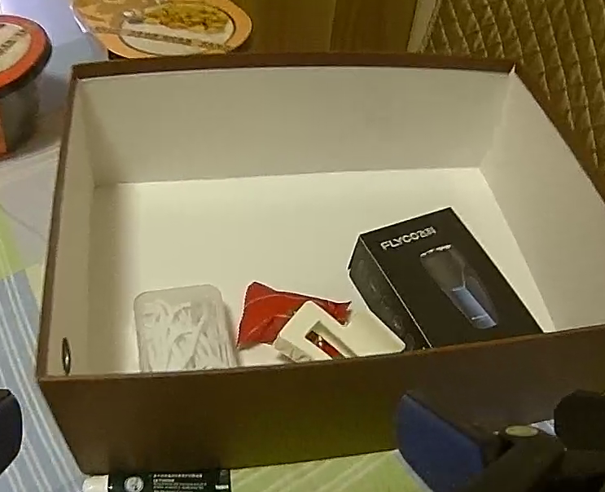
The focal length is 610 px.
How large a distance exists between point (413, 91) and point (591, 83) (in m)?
0.404

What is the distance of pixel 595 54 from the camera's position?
691 millimetres

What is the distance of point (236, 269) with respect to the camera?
425mm

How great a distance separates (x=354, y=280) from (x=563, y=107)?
1.664ft

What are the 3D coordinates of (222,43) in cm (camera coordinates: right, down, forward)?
(-6.0, -16.1, 46.1)

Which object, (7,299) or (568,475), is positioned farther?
(7,299)

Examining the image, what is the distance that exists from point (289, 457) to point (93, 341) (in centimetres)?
14.4

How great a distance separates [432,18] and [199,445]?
0.767 meters

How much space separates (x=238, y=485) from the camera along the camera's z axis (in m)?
0.327

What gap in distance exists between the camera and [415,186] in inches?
19.84

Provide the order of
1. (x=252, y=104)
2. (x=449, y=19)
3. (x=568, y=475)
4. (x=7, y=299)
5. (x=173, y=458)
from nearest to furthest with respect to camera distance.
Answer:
(x=568, y=475), (x=173, y=458), (x=7, y=299), (x=252, y=104), (x=449, y=19)

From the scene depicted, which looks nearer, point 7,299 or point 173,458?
point 173,458

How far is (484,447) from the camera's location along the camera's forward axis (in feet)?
0.333

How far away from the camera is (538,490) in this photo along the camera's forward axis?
0.273 ft

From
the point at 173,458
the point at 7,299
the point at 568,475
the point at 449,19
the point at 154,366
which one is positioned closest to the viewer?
the point at 568,475

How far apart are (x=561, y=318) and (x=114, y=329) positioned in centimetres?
31.5

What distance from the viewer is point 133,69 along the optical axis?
39.1cm

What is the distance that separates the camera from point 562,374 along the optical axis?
12.35 inches

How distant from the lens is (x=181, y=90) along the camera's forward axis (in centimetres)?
41.2

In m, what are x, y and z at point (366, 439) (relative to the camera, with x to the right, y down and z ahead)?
(0.038, 0.107, 0.327)

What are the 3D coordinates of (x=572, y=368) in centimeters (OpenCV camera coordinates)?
(15.2, 6.7, 31.1)

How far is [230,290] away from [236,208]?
0.077 metres
